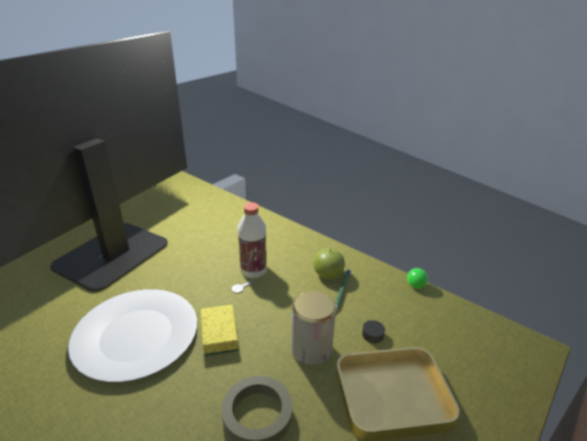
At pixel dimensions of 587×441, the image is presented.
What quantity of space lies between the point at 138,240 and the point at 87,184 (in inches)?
8.48

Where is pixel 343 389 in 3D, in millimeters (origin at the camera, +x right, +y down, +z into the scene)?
(79, 266, 674)

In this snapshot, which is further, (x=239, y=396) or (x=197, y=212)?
(x=197, y=212)

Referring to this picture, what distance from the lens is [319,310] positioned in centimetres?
70.1

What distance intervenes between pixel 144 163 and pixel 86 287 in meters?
0.31

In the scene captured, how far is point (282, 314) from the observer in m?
0.84

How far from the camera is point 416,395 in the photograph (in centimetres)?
69.2

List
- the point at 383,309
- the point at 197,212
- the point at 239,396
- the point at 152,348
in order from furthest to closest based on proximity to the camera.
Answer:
the point at 197,212 > the point at 383,309 > the point at 152,348 > the point at 239,396

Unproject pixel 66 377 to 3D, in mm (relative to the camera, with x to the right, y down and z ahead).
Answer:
(-379, 261, 713)

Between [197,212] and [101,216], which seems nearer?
[101,216]

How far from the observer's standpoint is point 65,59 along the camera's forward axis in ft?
2.52

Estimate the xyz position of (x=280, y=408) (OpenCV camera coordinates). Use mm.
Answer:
(-21, 295, 671)

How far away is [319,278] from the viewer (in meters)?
0.94

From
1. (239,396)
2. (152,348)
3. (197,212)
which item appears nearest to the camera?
(239,396)

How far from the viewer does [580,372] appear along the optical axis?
185.1cm

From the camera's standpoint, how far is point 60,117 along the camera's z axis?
791 mm

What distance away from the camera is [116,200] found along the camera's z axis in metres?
0.93

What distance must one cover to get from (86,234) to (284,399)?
2.277 feet

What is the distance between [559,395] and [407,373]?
1.44 meters

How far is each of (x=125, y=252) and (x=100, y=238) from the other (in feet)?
0.24

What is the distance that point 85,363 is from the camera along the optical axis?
0.72 metres

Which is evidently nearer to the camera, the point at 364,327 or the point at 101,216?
the point at 364,327

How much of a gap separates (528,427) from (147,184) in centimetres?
90.0
